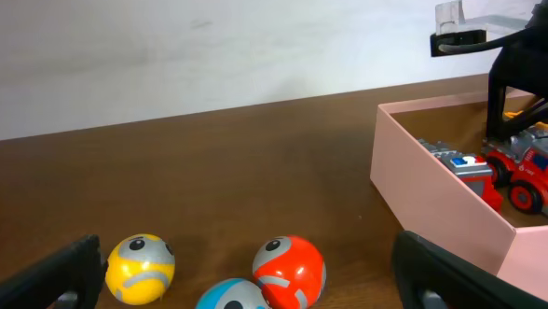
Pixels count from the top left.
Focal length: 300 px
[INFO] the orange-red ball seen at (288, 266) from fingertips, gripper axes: right by 0.028 m, down by 0.110 m, forward by 0.090 m
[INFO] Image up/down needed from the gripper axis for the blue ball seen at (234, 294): down
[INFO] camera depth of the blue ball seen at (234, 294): 0.204 m
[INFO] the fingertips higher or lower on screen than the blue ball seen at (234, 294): higher
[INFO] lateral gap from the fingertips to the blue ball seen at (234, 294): left by 0.011 m
